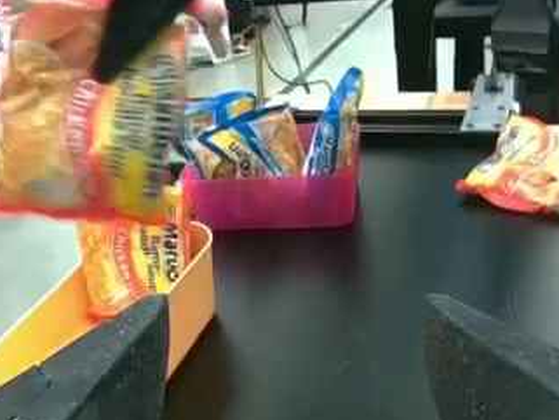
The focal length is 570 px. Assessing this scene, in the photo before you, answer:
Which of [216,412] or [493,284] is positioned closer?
[216,412]

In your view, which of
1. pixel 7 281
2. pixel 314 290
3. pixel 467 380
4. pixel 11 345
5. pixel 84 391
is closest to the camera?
pixel 84 391

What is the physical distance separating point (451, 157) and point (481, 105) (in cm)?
10.9

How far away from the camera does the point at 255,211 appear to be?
0.587 metres

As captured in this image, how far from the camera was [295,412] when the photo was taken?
1.299 feet

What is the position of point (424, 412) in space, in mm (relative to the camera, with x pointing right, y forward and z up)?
(96, 381, -135)

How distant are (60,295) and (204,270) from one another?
0.441 ft

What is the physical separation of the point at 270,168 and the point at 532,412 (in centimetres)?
52.2

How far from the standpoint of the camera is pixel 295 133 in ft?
2.021

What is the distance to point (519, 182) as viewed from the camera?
1.827 feet

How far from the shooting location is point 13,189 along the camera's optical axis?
0.988 ft

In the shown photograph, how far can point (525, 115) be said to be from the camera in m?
0.661

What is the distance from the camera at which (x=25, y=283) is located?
209.2 cm

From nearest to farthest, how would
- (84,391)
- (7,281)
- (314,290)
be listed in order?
(84,391) → (314,290) → (7,281)

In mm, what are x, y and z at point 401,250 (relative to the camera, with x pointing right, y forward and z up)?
(113, 535, -38)

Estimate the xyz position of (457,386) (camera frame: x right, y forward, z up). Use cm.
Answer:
(2.8, 9.2, -2.8)

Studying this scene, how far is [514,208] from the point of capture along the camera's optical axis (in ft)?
1.833

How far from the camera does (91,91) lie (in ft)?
1.012

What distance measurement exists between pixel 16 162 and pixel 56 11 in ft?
0.274

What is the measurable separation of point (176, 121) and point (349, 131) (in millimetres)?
249

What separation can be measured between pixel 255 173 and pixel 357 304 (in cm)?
17.8

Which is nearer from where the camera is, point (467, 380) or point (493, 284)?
point (467, 380)

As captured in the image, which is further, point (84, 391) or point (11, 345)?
point (11, 345)
